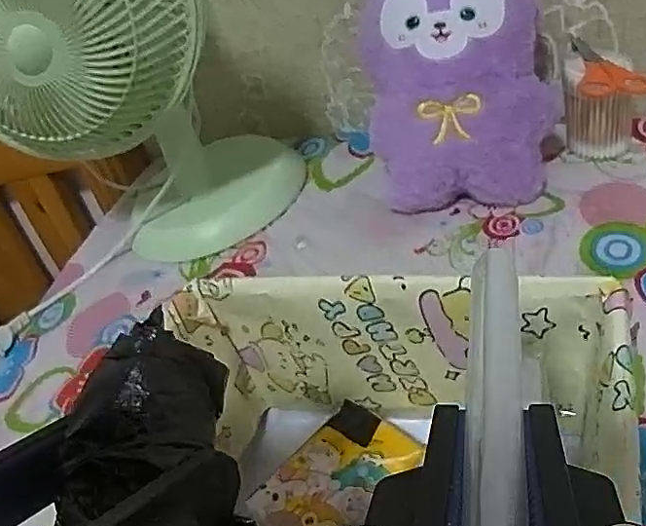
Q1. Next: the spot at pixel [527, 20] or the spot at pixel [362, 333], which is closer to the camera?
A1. spot at pixel [362, 333]

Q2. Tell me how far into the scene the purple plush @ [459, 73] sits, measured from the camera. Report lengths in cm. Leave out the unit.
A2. 38.5

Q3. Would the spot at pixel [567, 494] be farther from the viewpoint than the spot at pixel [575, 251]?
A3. No.

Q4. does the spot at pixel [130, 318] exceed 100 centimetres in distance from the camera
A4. No.

